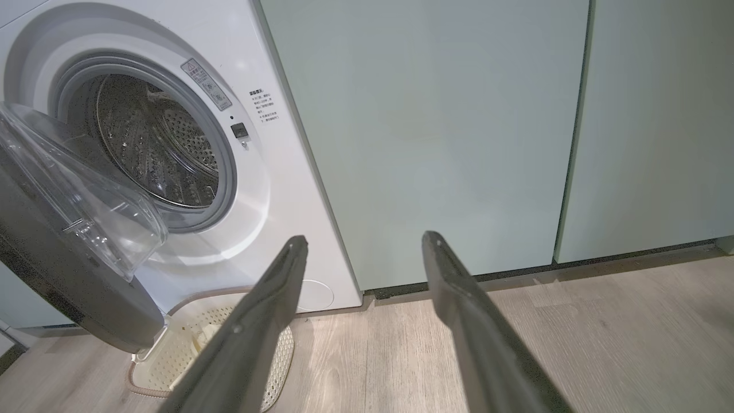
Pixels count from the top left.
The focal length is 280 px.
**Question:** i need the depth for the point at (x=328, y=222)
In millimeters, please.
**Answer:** About 538 millimeters

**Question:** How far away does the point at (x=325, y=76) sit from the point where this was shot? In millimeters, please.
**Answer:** About 395 millimeters

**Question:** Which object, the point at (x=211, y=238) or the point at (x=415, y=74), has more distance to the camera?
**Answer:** The point at (x=211, y=238)

